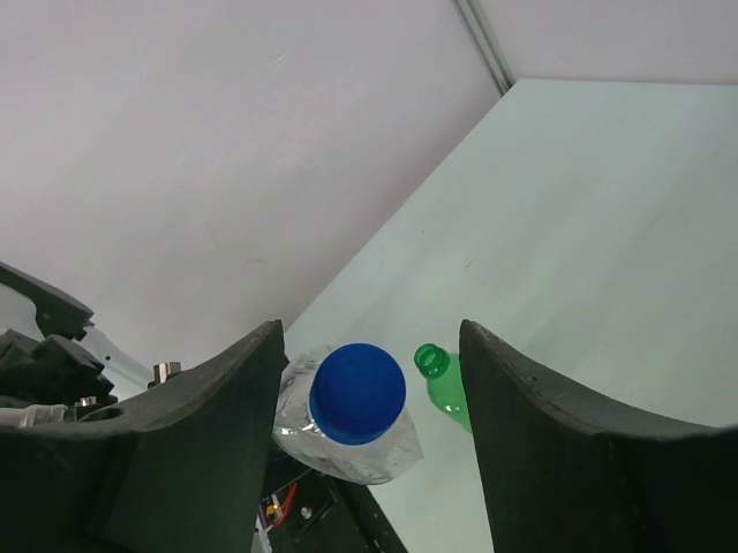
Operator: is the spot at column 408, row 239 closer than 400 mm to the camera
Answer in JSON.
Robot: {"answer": false}
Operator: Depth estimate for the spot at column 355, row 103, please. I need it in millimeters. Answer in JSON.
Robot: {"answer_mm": 813}
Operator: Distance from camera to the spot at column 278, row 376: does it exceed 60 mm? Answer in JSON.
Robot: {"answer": true}
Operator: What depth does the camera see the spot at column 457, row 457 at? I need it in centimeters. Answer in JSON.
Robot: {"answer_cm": 51.2}
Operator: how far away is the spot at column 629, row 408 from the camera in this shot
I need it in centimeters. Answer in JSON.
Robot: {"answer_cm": 7.9}
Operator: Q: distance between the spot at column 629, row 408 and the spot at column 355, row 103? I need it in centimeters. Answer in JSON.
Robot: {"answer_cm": 81.4}
